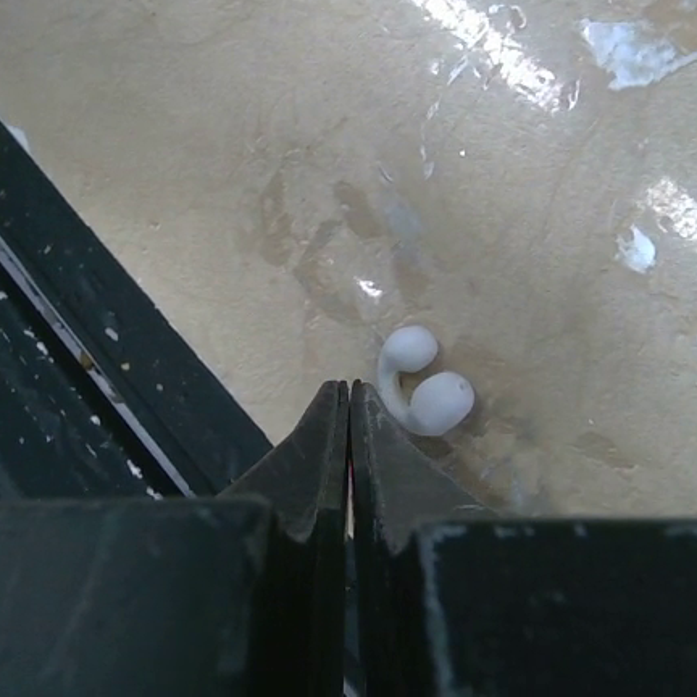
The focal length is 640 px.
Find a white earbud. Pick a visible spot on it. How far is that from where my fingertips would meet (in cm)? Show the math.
Where the fingertips would meet: pixel (350, 396), depth ≈ 14.9 cm
White earbud: pixel (442, 399), depth ≈ 15.6 cm
Forward = object depth - fingertip depth = 15.6 - 14.9 = 0.7 cm
Right of the fingertips ≈ 2.3 cm
Down from the fingertips ≈ 0.2 cm
Straight-line distance = √(forward² + right² + down²) = √(0.7² + 2.3² + 0.2²) = 2.4 cm
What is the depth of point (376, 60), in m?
0.17
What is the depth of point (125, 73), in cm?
20.2
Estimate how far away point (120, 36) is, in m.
0.20
